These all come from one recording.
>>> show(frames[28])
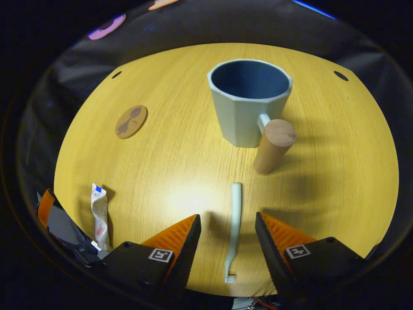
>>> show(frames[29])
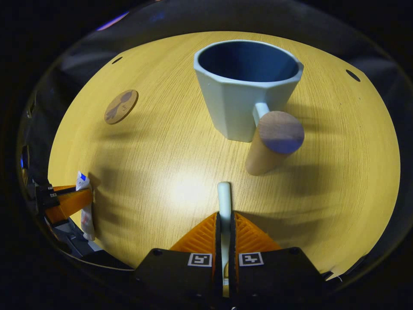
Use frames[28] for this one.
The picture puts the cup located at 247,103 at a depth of 0.10 metres.
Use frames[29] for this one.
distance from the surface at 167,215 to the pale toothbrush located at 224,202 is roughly 0.08 metres
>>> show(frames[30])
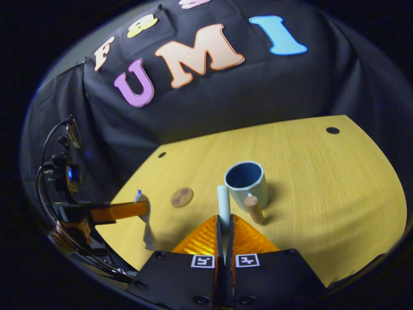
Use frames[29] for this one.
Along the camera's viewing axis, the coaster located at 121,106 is 0.21 metres out.
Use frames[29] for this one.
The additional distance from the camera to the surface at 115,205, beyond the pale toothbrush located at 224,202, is 0.03 metres.
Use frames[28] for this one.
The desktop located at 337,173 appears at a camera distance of 0.14 metres.
